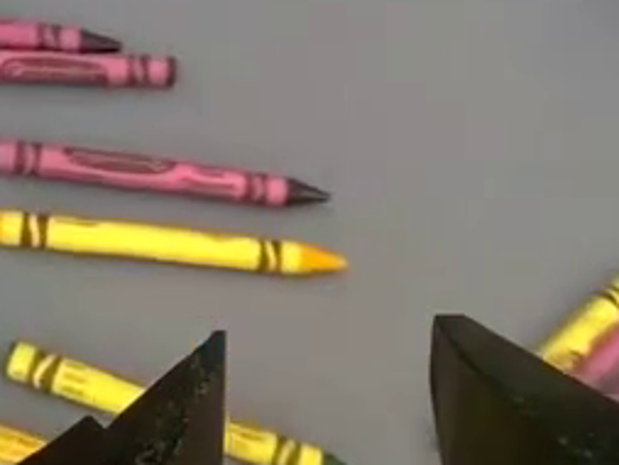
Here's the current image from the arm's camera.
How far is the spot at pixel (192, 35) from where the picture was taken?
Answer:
~23.4 cm
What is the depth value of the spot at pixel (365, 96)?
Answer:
~24.4 cm
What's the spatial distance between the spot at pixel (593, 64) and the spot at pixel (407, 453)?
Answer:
~15.2 cm
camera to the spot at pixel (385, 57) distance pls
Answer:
~25.2 cm
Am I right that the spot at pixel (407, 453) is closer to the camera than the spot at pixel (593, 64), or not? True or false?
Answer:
true
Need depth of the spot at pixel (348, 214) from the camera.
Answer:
~22.7 cm
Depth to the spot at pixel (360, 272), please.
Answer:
~22.1 cm
